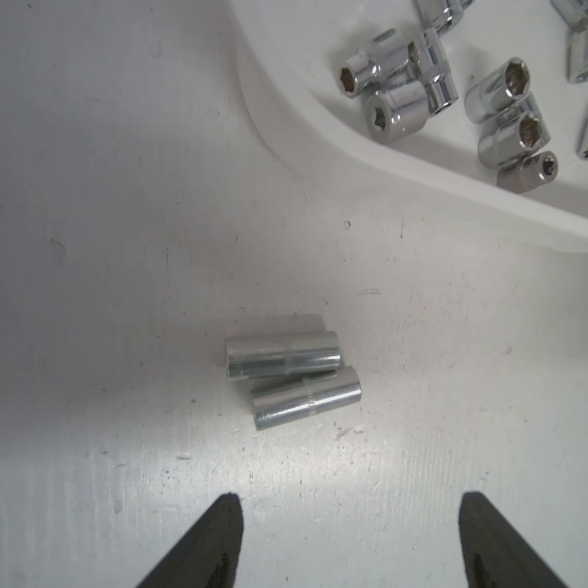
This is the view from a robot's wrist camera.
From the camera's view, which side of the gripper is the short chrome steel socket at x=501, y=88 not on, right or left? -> left
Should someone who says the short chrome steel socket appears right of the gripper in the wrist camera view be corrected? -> no
